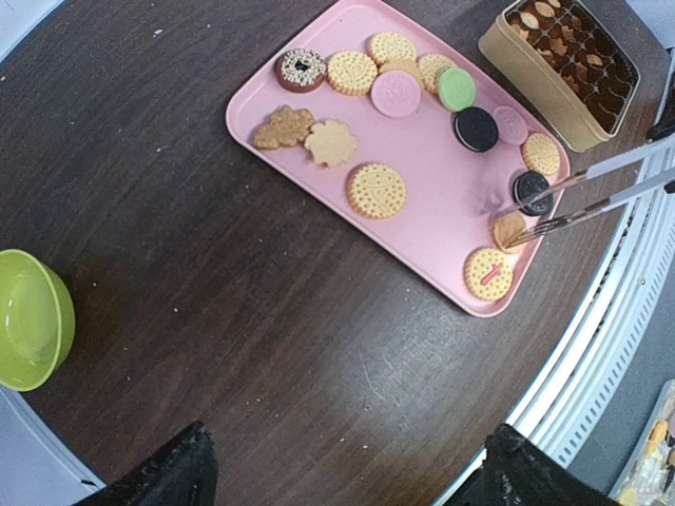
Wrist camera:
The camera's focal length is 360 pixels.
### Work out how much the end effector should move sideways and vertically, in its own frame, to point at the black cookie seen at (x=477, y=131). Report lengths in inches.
right: 4.8 inches / up: 3.0 inches

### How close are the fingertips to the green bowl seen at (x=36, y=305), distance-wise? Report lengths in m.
~0.318 metres

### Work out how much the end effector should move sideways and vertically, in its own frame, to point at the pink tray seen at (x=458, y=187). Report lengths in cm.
right: 9.9 centimetres / up: 2.3 centimetres

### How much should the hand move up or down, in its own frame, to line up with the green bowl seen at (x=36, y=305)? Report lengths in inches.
down: 1.8 inches

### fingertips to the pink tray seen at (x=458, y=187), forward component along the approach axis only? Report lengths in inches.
~9.9 inches

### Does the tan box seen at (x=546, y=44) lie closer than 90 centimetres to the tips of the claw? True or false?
true

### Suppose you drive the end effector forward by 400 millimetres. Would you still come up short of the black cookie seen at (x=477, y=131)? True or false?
false

